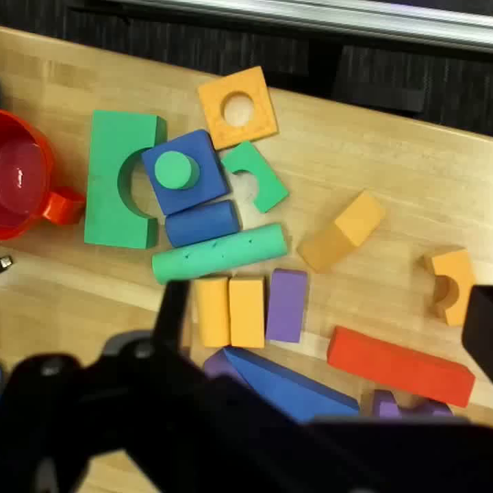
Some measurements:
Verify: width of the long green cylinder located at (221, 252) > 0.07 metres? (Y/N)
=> N
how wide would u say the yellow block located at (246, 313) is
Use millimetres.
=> 32 millimetres
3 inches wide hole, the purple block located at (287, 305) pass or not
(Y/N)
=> Y
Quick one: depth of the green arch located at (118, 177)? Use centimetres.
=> 45.1 centimetres
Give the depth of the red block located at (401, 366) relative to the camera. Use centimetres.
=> 42.9 centimetres
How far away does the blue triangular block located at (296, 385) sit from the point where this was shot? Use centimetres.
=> 44.6 centimetres
